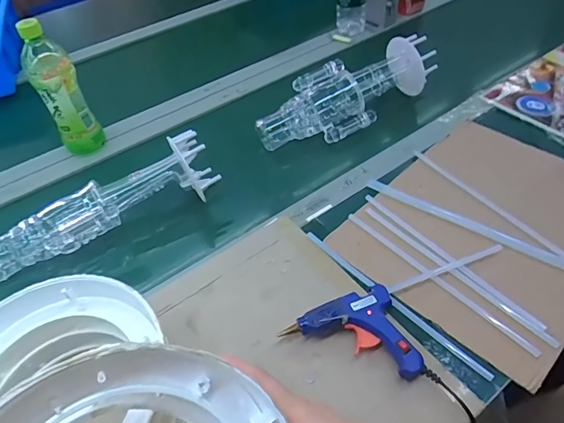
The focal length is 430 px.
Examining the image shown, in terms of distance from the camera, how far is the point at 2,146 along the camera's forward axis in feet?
3.16

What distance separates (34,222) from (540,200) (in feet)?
2.53

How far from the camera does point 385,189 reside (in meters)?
0.63

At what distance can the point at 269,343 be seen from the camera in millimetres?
478

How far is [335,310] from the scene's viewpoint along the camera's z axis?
0.47 meters

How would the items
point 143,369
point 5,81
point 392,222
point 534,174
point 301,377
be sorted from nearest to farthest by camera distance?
point 143,369 < point 301,377 < point 392,222 < point 534,174 < point 5,81

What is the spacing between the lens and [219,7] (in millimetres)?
1282

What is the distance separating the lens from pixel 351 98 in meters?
0.74

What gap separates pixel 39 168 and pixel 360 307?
23.83 inches

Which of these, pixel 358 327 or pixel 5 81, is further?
pixel 5 81

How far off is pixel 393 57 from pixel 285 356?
0.57 metres

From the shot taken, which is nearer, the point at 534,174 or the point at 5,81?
the point at 534,174

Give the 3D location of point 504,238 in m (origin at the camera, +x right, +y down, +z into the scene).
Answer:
(0.289, 0.036, 0.558)

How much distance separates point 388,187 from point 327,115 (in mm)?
235

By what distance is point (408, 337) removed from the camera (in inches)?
18.64

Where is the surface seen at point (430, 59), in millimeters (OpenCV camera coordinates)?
(261, -266, 755)

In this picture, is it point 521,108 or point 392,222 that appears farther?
point 521,108

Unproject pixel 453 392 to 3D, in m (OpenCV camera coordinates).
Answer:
(0.173, 0.181, 0.432)

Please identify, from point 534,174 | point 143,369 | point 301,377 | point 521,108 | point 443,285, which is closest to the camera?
point 143,369

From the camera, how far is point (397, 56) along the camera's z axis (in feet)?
2.54

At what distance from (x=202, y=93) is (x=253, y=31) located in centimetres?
53.0

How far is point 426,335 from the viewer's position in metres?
0.48

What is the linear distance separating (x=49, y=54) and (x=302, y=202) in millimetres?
431
